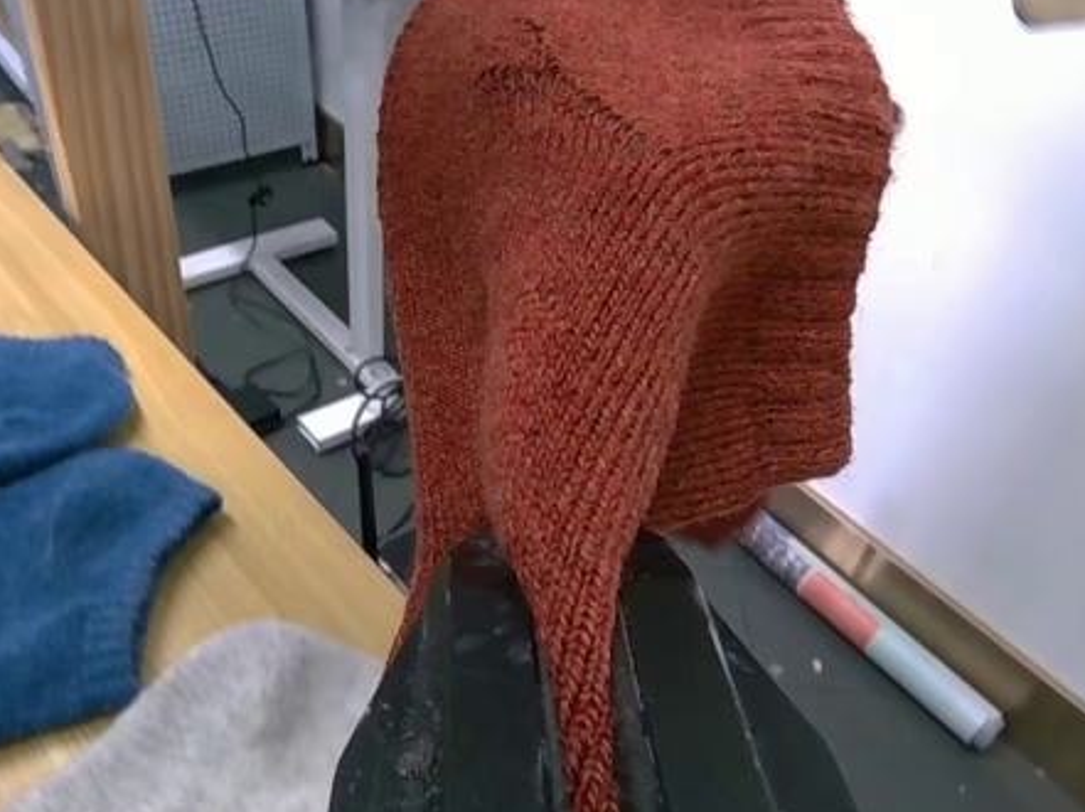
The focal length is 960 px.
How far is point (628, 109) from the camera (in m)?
0.093
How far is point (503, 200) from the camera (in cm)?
10.1
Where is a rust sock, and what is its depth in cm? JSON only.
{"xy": [640, 129], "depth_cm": 9.1}
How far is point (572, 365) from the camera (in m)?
0.082
